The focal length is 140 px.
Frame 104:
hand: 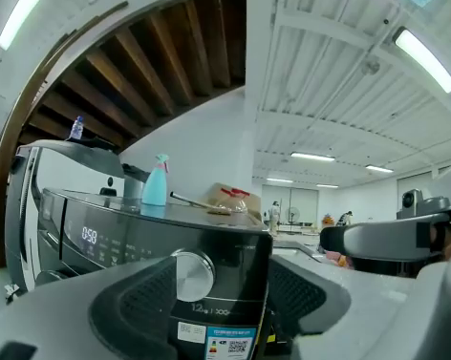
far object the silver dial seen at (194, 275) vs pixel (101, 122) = Pixel (101, 122)
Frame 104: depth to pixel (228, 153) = 173 cm
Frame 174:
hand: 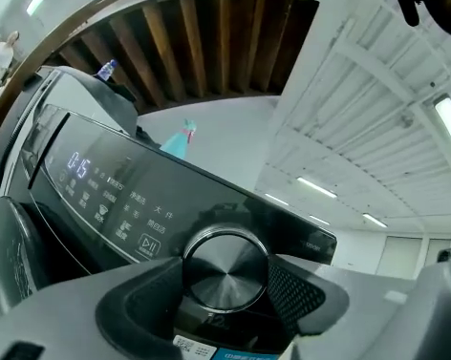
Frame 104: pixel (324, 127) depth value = 238 cm
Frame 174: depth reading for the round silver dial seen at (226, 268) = 9 cm
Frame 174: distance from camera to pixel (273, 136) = 242 cm
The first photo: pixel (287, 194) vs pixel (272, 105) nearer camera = Pixel (272, 105)
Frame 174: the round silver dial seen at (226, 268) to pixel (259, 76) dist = 199 cm
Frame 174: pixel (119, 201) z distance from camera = 11 cm
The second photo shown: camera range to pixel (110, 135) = 13 cm
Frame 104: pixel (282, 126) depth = 282 cm
